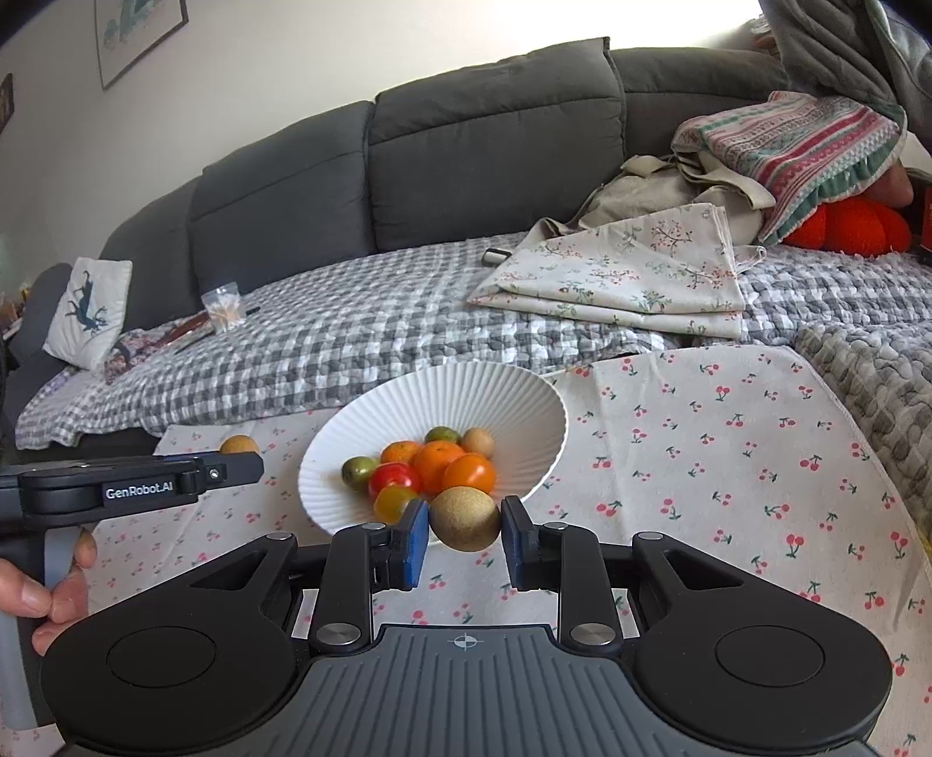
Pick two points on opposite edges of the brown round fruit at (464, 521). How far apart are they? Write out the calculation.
Actual size ≈ 2.1 cm
Edges: (464, 487), (464, 551)
Apparent size = 551 - 487 = 64 px
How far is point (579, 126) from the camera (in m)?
0.725
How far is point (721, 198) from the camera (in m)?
0.448
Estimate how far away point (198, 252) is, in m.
1.016
